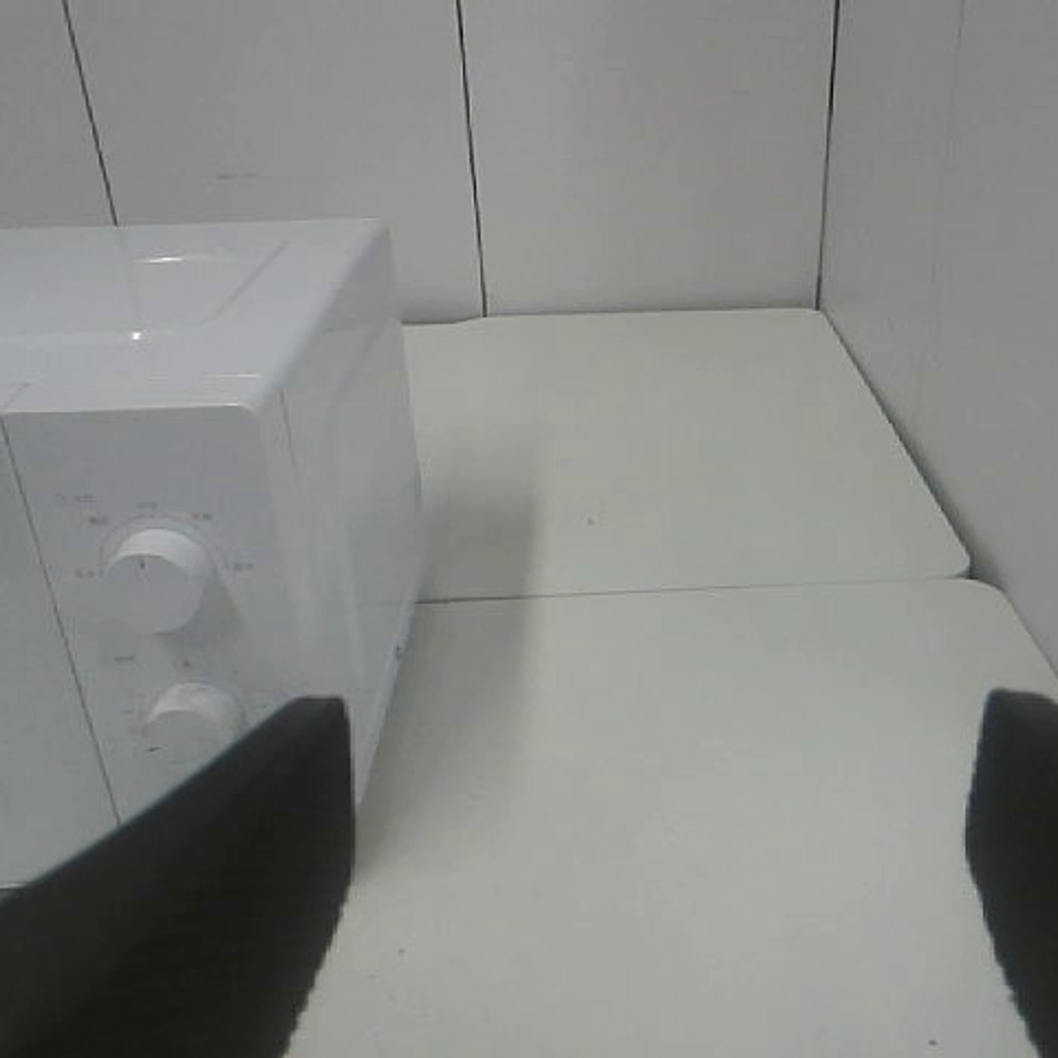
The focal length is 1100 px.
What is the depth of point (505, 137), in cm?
113.1
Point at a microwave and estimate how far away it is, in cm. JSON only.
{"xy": [192, 534], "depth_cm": 43.0}
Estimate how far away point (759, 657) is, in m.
0.691
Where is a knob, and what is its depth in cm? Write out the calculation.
Pixel: (159, 571)
Edge pixels: (125, 623), (188, 538)
Apparent size = √((188 - 125)² + (623 - 538)²) = 106 px
Real size ≈ 4.0 cm
Depth = focal length · real size / apparent size = 1100 · 4.0 / 106 = 41.5 cm
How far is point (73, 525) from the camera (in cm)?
42.6
